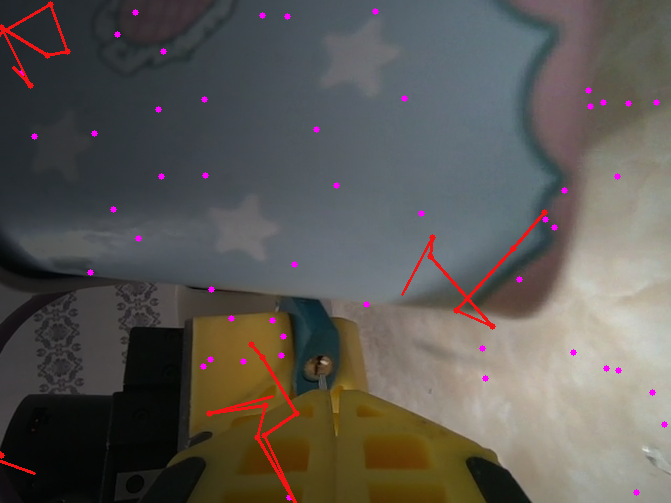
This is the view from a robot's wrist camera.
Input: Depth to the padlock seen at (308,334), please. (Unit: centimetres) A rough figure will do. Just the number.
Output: 10
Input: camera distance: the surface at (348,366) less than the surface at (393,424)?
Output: no
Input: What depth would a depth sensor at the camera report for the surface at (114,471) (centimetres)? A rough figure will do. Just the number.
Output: 15
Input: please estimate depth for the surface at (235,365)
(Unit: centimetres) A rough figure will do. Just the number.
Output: 11
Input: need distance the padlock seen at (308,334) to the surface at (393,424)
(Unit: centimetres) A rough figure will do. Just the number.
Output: 4
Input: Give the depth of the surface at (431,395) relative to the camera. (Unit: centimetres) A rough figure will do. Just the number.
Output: 28
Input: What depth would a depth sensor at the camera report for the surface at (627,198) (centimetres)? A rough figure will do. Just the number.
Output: 11
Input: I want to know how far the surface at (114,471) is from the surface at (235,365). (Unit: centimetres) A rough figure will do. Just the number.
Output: 8
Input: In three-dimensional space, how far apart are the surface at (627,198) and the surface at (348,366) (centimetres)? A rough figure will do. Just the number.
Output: 9
